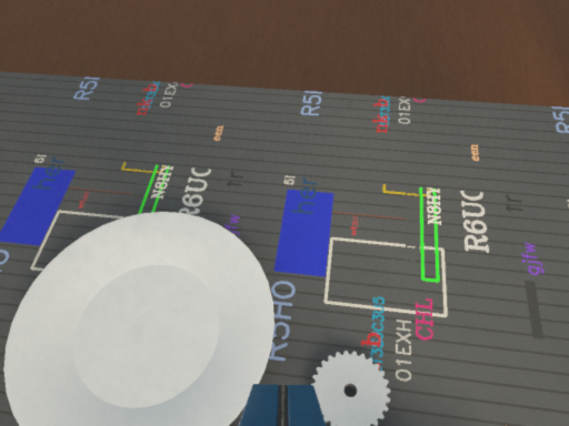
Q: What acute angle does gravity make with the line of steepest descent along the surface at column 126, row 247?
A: 71 degrees
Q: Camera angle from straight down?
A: 33 degrees
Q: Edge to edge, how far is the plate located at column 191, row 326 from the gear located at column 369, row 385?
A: 3 centimetres
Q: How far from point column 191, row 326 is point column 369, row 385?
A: 12 centimetres
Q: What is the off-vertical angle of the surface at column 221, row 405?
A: 72 degrees
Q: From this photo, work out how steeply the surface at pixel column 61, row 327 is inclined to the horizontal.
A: 25 degrees
